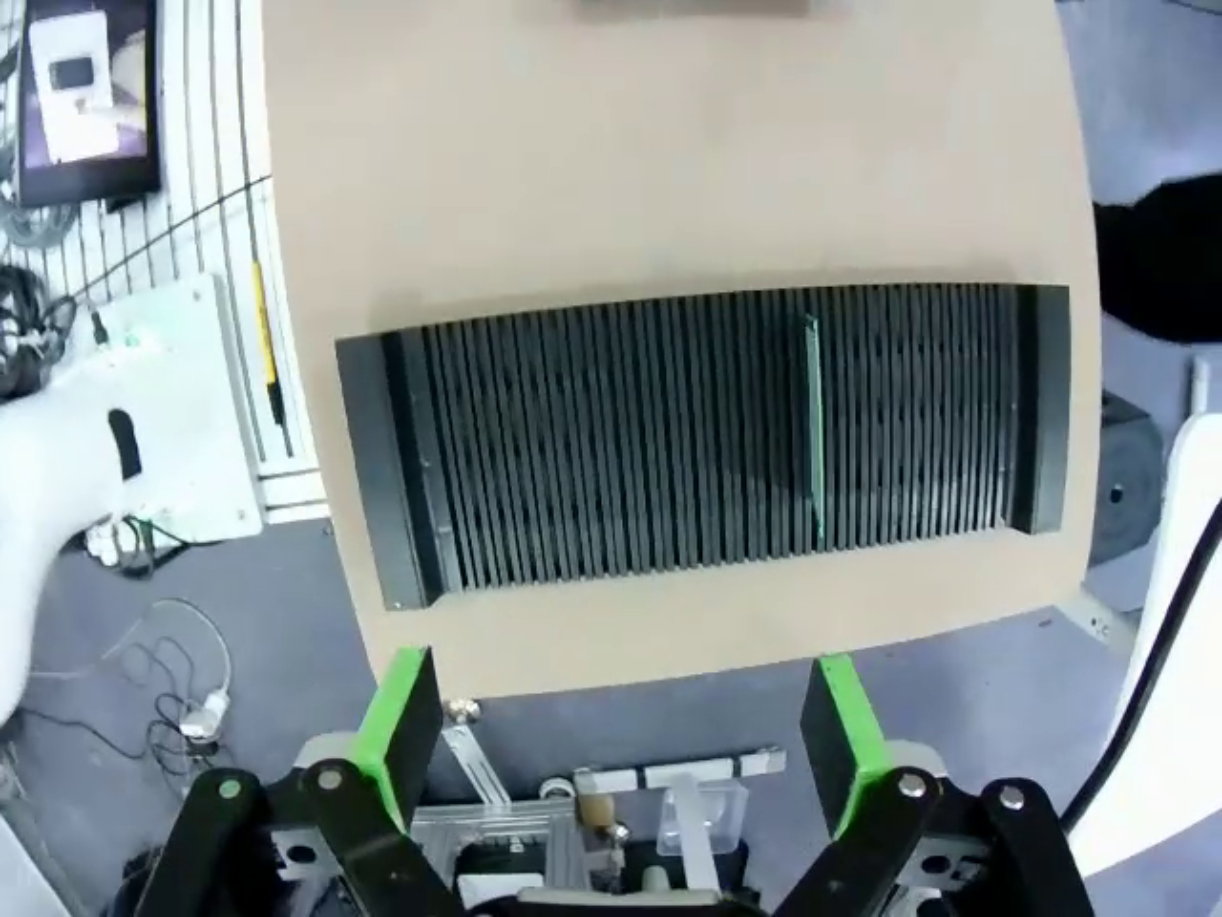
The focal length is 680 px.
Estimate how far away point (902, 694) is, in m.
1.531
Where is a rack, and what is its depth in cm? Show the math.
Pixel: (575, 461)
Opposite edges: (698, 294), (731, 564)
Span in the image = sqrt((731 - 698)^2 + (564 - 294)^2) = 272 px
Real span ≈ 17.7 cm
Distance = focal length * real span / span in the image = 680 * 17.7 / 272 = 44.2 cm
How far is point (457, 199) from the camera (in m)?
0.403
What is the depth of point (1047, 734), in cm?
160.9
